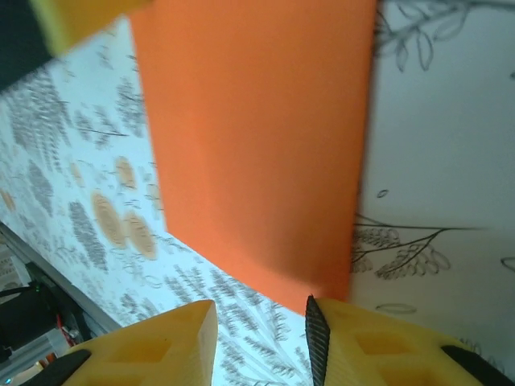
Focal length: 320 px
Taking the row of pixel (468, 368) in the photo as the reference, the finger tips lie above it.
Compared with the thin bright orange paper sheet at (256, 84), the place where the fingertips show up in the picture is lower.
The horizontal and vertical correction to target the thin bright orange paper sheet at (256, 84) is 0.002m left and 0.062m up.
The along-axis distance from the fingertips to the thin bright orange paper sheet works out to 0.022m.
